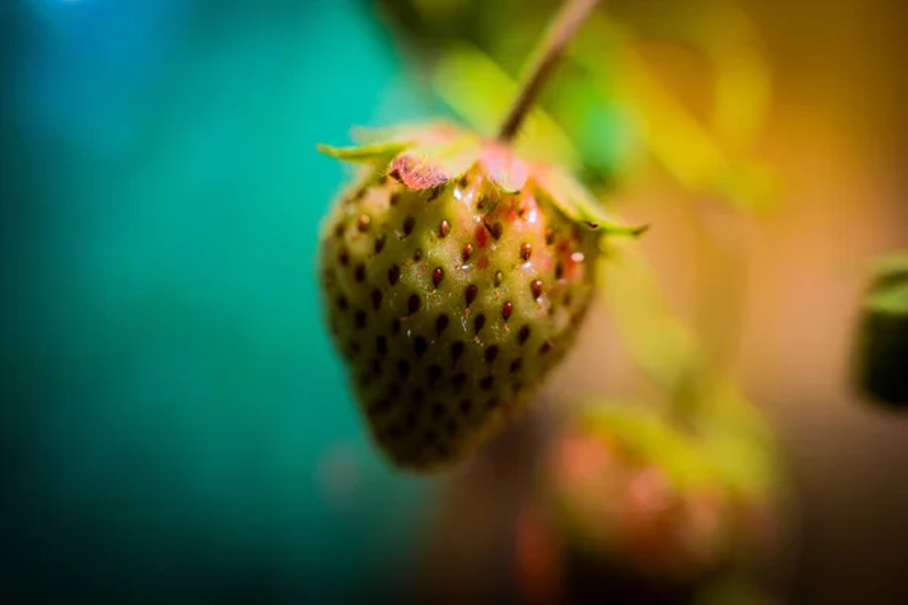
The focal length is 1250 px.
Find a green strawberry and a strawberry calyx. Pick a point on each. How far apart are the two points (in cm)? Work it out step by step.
Green strawberry: pixel (454, 286), depth ≈ 9.1 cm
Strawberry calyx: pixel (466, 156), depth ≈ 9.3 cm
Difference in the image plane ≈ 1.0 cm
Depth difference = 9.3 - 9.1 = 0.2 cm
Total distance = √(difference in the image plane² + depth difference²) = √(1.0² + 0.2²) = 1.0 cm
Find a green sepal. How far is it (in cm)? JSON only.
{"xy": [580, 203], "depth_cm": 9.5}
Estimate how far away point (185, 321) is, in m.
0.123
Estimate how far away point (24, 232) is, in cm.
11.3
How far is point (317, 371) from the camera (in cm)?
13.6
